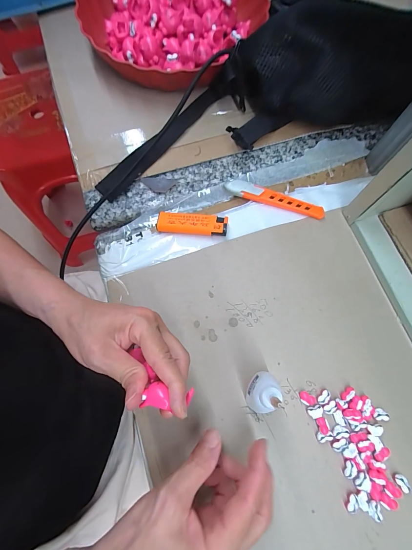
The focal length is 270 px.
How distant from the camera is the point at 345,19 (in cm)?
27.2

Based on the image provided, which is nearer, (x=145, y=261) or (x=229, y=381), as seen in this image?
(x=229, y=381)

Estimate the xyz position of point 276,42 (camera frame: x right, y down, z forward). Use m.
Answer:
(0.074, -0.243, 0.288)

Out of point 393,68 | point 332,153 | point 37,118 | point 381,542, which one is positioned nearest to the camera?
point 381,542

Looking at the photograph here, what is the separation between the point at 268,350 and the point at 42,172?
0.692m

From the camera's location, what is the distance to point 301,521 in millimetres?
241

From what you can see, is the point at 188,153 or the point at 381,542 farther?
the point at 188,153

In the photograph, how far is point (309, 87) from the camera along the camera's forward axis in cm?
30.6

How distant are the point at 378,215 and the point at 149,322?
11.25 inches

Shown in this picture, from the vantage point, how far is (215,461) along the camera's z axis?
212mm

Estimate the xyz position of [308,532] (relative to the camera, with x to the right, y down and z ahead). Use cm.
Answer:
(8.9, 22.4, 23.9)

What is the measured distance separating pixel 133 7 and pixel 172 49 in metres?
0.097

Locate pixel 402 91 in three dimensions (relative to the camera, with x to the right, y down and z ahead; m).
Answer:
(0.231, -0.216, 0.323)

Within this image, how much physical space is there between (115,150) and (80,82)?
0.459 feet

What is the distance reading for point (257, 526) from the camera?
19.7 cm

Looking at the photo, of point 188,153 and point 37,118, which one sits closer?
point 188,153

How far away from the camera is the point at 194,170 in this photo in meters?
0.350

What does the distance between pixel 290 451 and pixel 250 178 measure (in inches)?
11.78

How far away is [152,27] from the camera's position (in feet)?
1.117

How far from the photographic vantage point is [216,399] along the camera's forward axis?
10.67 inches

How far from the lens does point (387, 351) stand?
0.934ft

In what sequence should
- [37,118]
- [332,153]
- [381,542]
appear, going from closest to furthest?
[381,542] < [332,153] < [37,118]

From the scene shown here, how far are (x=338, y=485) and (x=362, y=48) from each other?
16.69 inches
